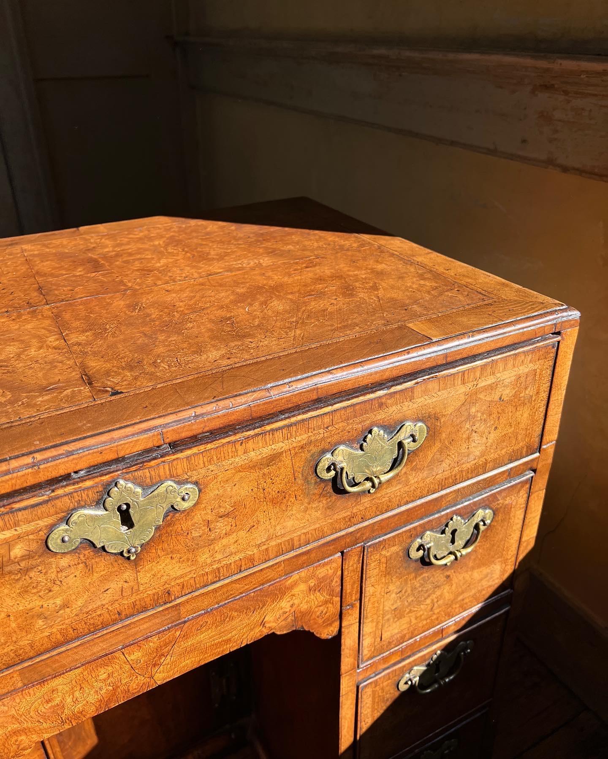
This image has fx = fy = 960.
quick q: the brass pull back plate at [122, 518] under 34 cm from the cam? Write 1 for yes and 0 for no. 0
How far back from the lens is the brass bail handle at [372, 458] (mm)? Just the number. 620
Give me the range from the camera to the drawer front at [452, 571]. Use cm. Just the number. 72.4
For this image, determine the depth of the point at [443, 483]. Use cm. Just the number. 67.4
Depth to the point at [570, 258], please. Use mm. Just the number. 842
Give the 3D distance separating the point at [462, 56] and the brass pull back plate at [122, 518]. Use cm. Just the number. 53.8
